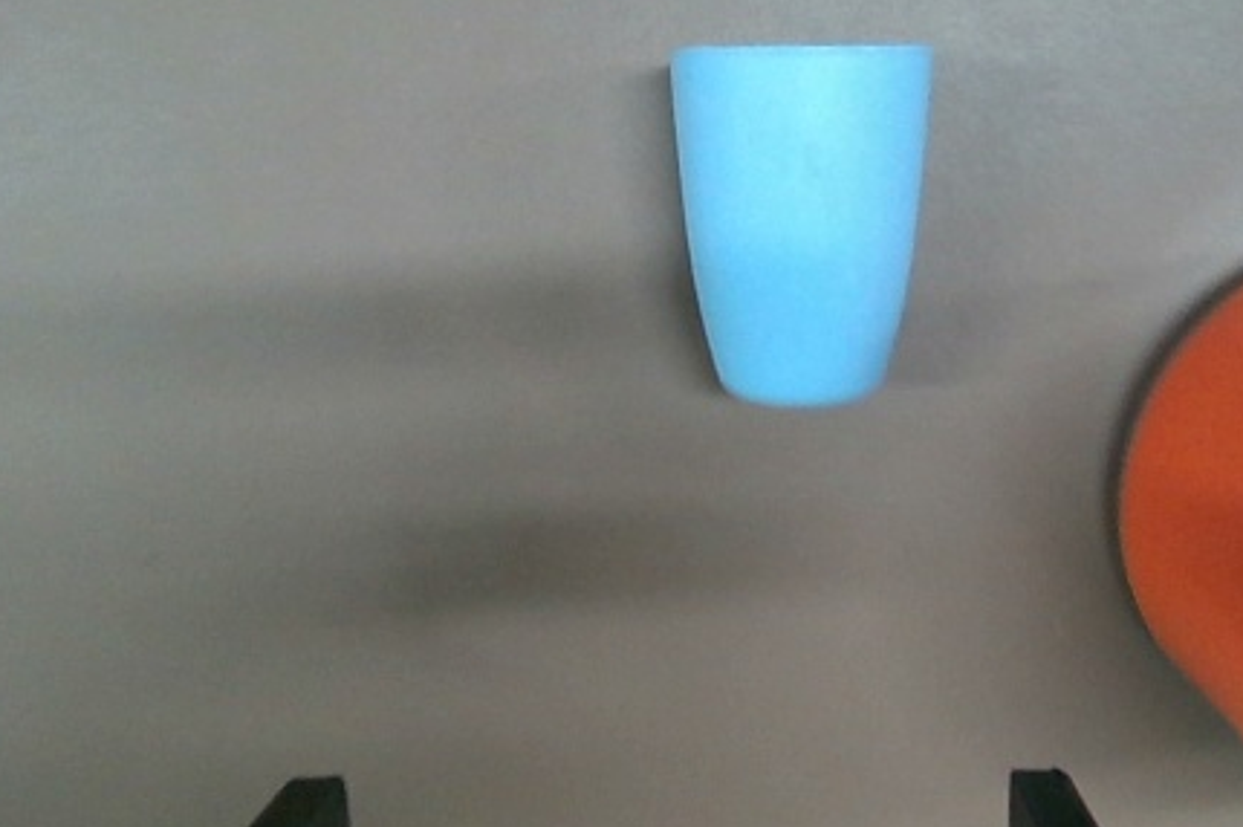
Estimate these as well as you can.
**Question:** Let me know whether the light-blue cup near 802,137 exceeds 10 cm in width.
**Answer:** No

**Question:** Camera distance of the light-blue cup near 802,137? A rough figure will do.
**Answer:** 30 cm

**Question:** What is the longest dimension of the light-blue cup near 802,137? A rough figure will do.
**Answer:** 10 cm

